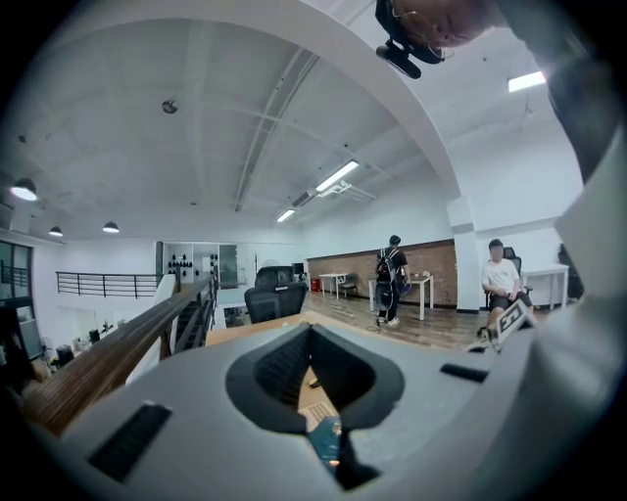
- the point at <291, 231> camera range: 622cm.
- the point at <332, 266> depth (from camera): 533cm.
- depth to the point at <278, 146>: 256cm.
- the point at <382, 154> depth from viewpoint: 269cm.
